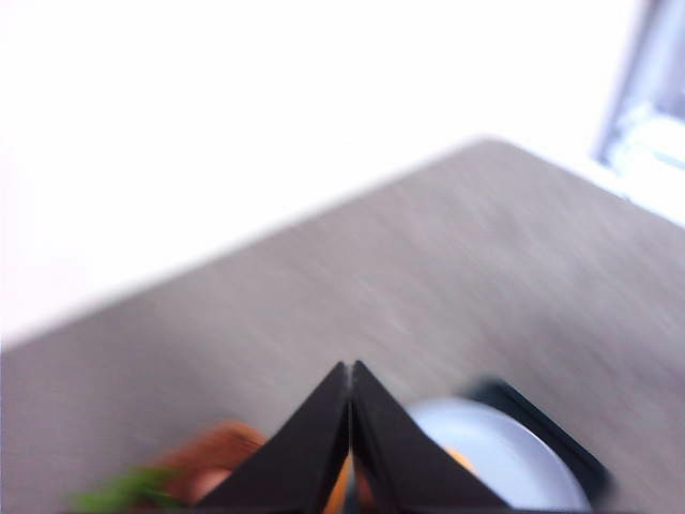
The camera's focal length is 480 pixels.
Which one's further back, pixel (297,482) or the plate @ (503,450)?
The plate @ (503,450).
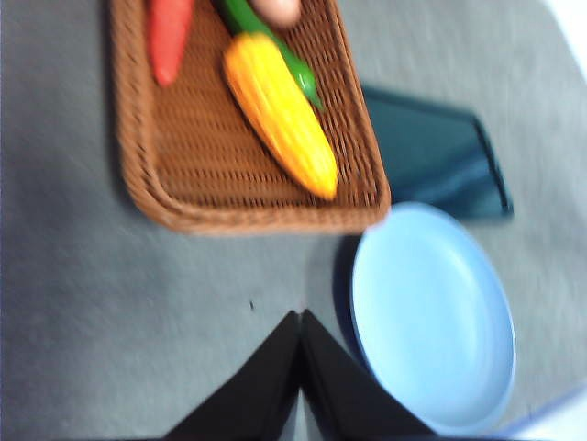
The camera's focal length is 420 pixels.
Which one's further back, the corn @ (280,112) or the brown wicker basket @ (148,175)?
The corn.
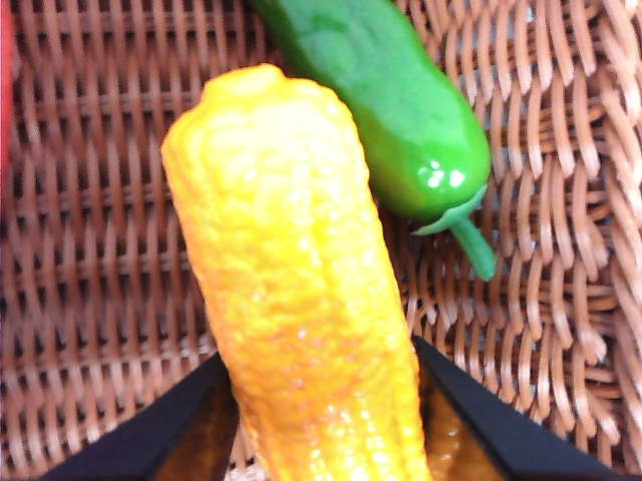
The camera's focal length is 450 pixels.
Which one's further back, pixel (325,113) or the pepper @ (401,109)?
The pepper @ (401,109).
